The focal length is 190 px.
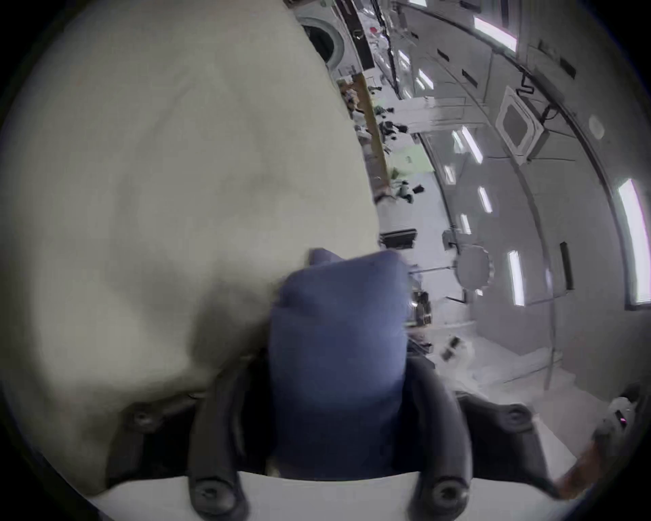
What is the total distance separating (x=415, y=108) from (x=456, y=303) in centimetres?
727.9

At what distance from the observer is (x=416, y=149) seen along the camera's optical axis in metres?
4.507

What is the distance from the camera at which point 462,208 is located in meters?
6.249

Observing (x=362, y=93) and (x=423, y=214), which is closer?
(x=362, y=93)

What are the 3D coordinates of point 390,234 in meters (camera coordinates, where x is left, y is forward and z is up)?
(-1.900, 5.445, 0.774)

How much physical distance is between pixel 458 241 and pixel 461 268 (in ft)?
17.053

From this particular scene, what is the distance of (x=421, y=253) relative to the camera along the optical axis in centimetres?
658.7

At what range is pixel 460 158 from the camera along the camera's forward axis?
588.1 centimetres

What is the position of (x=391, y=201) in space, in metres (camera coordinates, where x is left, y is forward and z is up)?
(-1.451, 3.966, 1.302)

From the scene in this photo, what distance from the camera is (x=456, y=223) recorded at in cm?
673.7

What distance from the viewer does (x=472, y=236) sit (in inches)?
231.95

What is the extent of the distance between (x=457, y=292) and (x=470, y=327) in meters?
1.534

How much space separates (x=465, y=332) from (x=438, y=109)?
26.953ft

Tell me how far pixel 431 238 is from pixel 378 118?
467.0 centimetres

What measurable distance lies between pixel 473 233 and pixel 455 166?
2.964 meters

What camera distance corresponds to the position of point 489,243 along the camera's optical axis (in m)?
5.088

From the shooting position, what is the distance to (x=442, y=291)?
664.9 cm

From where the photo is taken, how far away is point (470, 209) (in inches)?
230.28

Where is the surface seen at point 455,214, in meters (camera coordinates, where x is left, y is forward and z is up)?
(-5.374, 6.705, 1.935)
